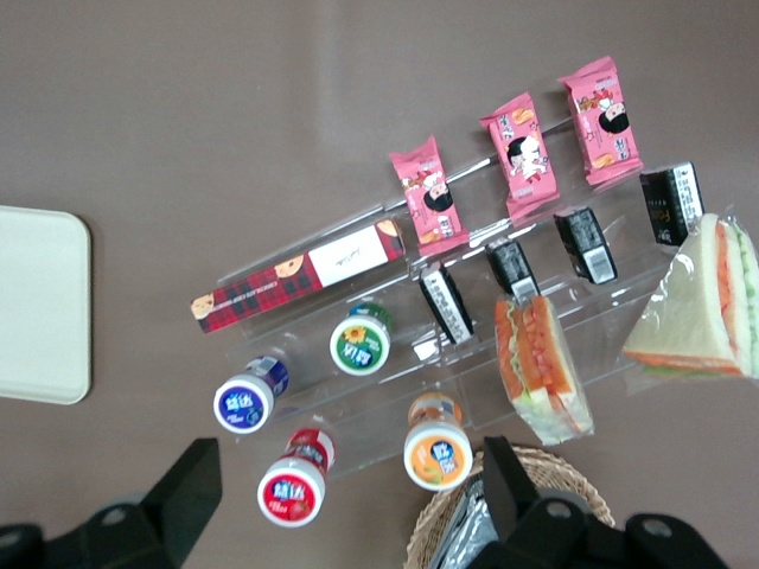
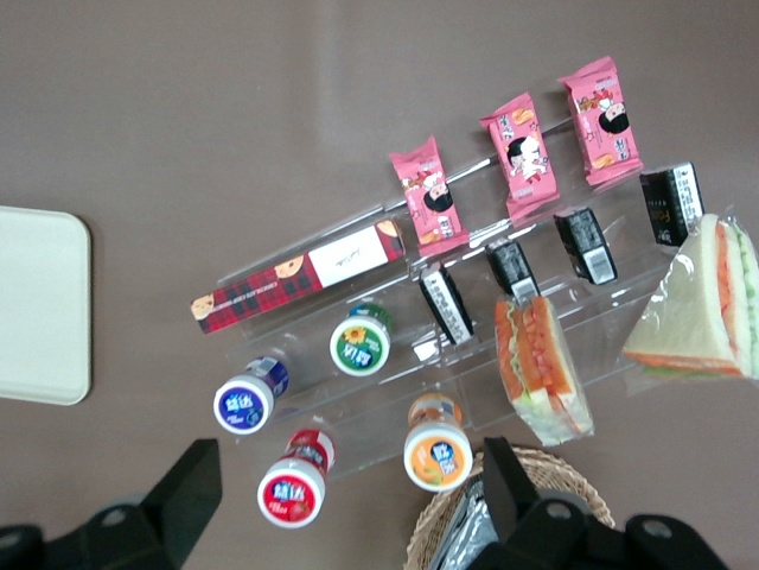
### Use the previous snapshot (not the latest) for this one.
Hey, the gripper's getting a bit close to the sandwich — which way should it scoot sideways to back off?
left

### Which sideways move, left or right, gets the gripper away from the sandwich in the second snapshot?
left

